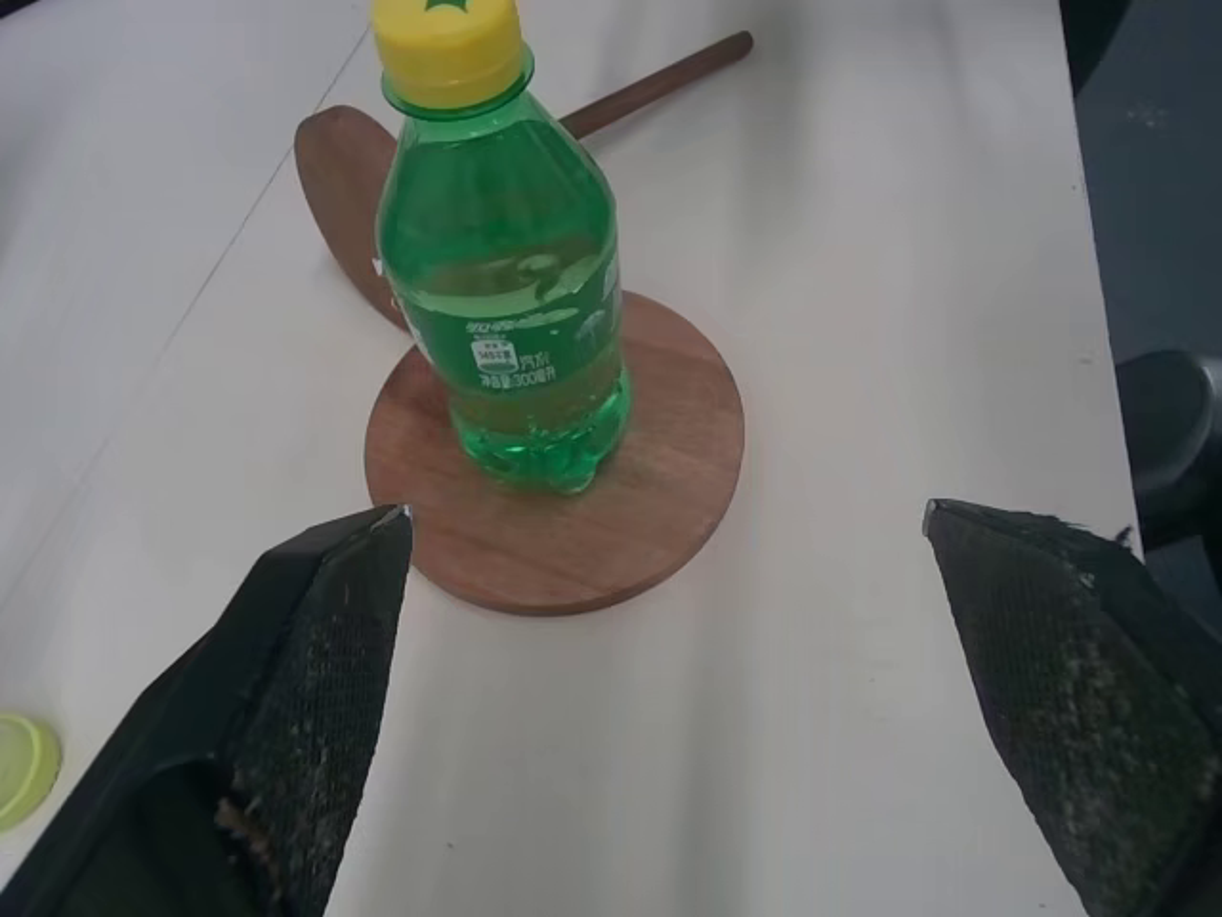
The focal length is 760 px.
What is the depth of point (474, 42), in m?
0.14
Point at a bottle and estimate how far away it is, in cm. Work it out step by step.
Position in the image: (501, 287)
Edge pixels: (376, 253), (618, 235)
Apparent size = √((618 − 376)² + (253 − 235)²) = 243 px
Physical size ≈ 6.1 cm
Depth = focal length × physical size ÷ apparent size = 760 × 6.1 ÷ 243 = 19.1 cm
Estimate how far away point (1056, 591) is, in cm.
7.3
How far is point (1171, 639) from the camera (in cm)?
6.3
